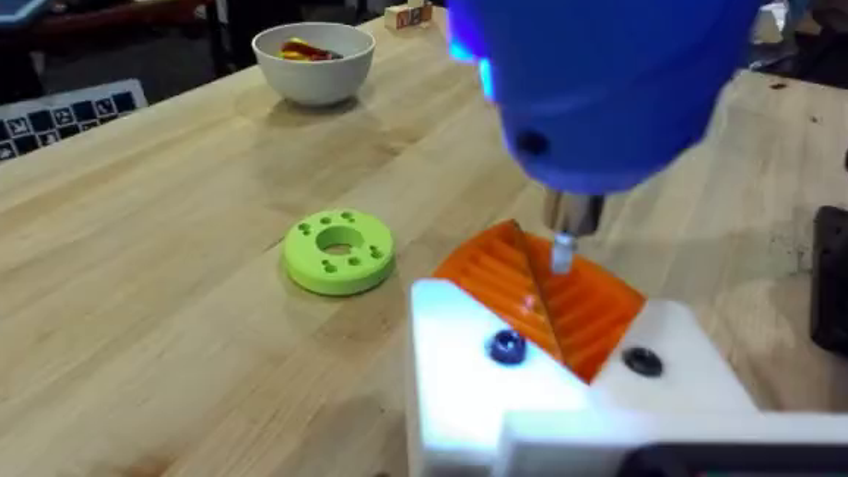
Measured across, the green disc comes to 0.085 meters.
The white bowl at <313, 82> and the green disc at <339, 241> sit about 0.252 meters from each other.
